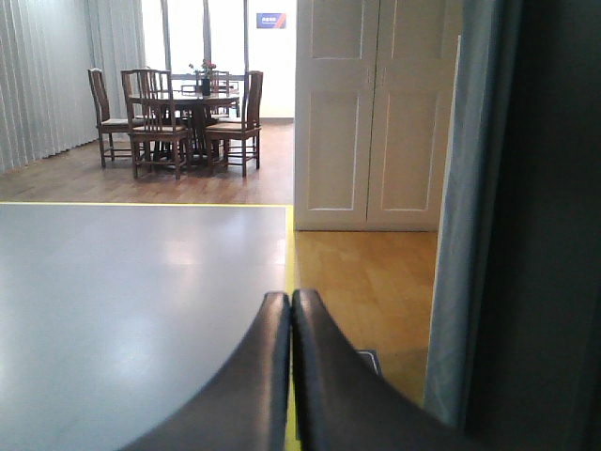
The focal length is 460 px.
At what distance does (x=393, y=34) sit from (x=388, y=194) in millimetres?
923

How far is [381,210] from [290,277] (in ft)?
2.882

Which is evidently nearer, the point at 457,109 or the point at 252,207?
the point at 457,109

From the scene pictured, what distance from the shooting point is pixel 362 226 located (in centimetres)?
289.1

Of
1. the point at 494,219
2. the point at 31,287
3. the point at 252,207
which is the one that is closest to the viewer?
the point at 494,219

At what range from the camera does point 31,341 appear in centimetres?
178.9

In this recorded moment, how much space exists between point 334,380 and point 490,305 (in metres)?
1.146

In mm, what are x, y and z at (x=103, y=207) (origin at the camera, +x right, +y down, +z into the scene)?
(-1332, 6, 3369)

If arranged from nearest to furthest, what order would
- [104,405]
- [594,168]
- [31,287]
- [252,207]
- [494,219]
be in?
1. [594,168]
2. [494,219]
3. [104,405]
4. [31,287]
5. [252,207]

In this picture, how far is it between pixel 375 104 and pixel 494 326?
5.902ft

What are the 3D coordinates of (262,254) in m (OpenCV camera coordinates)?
(-0.140, 0.266, 2.566)

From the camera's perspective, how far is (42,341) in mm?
1794

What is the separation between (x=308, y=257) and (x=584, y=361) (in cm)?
178.5

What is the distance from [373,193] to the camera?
2829 millimetres

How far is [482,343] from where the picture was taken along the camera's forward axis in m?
1.149

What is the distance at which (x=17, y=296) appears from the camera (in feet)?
6.918

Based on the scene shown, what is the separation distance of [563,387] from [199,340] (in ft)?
4.301

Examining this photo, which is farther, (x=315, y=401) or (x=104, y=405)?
(x=104, y=405)

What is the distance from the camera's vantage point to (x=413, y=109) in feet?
8.794

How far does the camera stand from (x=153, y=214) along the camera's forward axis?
3205 mm

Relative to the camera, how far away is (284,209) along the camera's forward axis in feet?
10.712

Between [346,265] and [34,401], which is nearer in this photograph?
[34,401]

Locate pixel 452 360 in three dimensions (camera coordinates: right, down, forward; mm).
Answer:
(413, 387, 1168)
